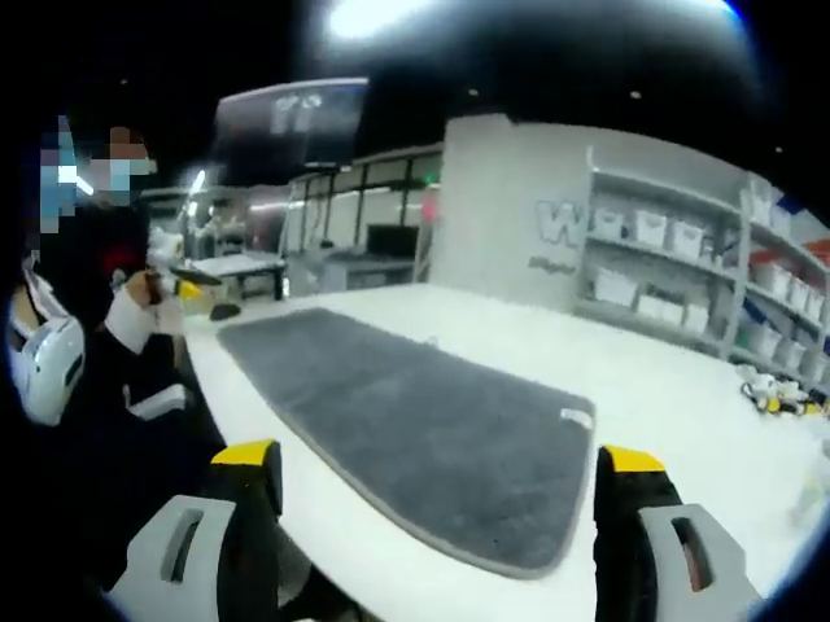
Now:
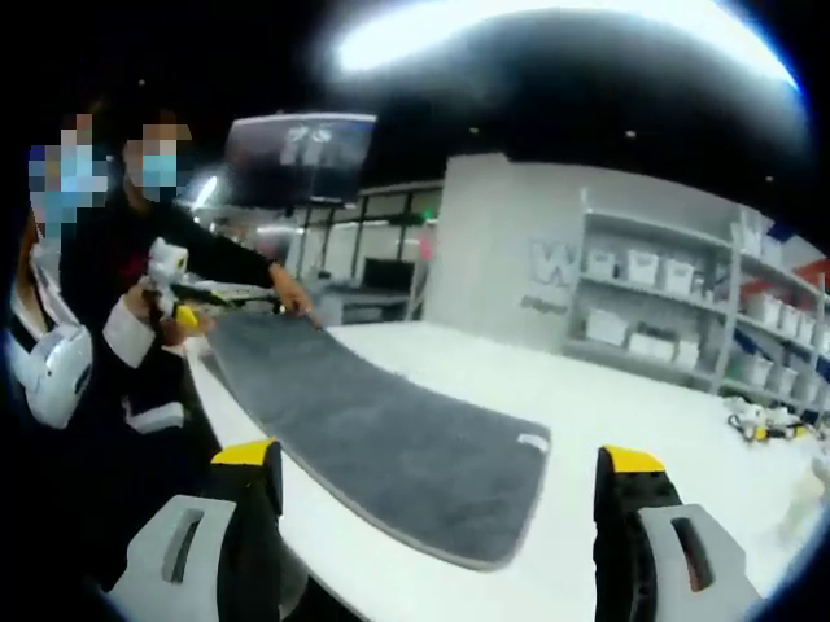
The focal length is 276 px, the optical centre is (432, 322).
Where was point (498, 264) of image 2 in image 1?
[504, 225]
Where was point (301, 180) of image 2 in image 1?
[293, 148]
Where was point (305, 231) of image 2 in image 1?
[305, 203]
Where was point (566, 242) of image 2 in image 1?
[572, 202]
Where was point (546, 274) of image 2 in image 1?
[553, 233]
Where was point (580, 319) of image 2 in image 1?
[588, 279]
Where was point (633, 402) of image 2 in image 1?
[647, 365]
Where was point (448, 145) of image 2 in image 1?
[446, 108]
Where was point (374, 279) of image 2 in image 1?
[377, 245]
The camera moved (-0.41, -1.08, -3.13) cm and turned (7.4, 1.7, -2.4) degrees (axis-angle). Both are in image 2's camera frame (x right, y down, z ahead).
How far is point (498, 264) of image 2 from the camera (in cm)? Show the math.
In image 1: (504, 225)
Lens distortion: small
With the camera's turn undone = (504, 225) rotated by (-7.4, -1.7, 2.4) degrees = (496, 267)
Disparity in y = 267 − 264 = 3 px, too small to triangulate
Depth by eye ≈ 296.3 cm
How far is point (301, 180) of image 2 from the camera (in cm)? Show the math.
In image 1: (293, 148)
Lens distortion: too large to triangulate
Depth by eye ≈ 74.5 cm
